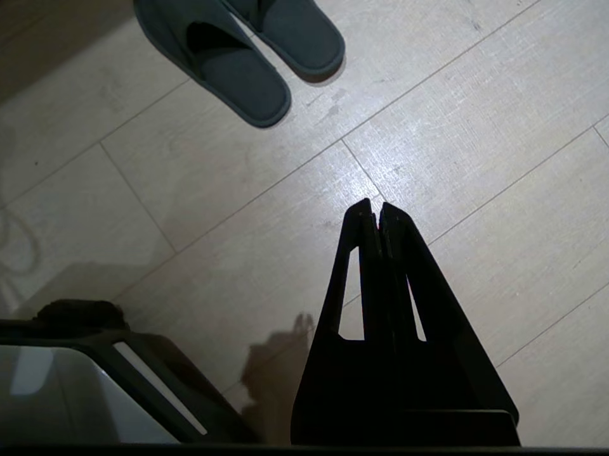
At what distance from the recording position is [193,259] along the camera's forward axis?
596 millimetres

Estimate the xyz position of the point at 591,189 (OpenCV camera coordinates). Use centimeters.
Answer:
(41.8, -5.7, 55.6)

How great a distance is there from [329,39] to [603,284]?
52.6cm

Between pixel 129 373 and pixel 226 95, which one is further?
pixel 226 95

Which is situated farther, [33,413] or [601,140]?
[601,140]

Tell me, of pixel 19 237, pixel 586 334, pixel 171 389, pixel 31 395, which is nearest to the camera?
pixel 31 395

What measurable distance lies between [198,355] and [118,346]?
0.713 feet

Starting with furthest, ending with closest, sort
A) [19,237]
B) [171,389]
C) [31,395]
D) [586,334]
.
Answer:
1. [19,237]
2. [586,334]
3. [171,389]
4. [31,395]

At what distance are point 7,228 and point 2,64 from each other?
0.771 ft

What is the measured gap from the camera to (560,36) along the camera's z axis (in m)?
0.568

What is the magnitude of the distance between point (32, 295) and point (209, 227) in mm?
265

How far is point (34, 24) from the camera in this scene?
62.9cm

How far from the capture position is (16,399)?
35.0 centimetres

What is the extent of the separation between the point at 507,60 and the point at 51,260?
0.715m

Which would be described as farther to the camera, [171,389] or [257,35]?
[257,35]

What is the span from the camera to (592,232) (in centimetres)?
55.3

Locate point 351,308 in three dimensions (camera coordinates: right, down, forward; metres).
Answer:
(0.067, 0.112, 0.568)

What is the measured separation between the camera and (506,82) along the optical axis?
1.876ft

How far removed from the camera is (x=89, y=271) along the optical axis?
606 mm

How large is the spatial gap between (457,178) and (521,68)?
0.191 metres

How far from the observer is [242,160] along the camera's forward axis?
0.597 m

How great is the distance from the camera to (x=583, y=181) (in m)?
0.557

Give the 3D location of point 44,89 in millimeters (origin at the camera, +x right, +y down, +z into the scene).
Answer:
(-369, -199, 624)
